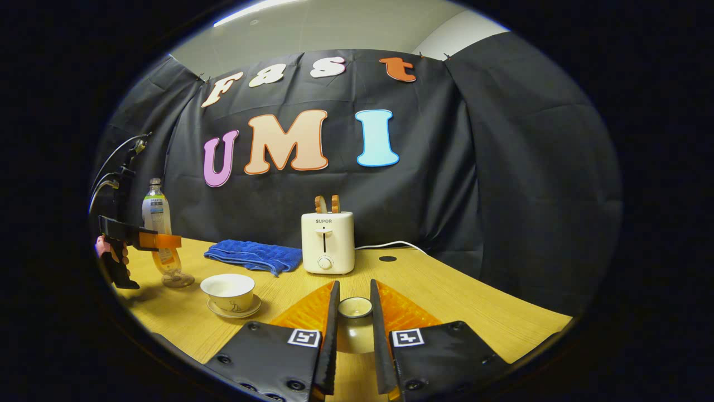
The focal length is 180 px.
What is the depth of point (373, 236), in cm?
74.1
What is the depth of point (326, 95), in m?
0.739
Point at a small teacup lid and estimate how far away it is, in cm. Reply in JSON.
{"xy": [356, 309], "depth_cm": 10.7}
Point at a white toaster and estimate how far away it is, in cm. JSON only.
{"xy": [327, 243], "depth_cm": 42.7}
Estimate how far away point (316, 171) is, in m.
0.752
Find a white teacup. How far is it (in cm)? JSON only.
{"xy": [227, 285], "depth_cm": 21.5}
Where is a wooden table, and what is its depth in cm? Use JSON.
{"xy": [446, 302], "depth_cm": 25.2}
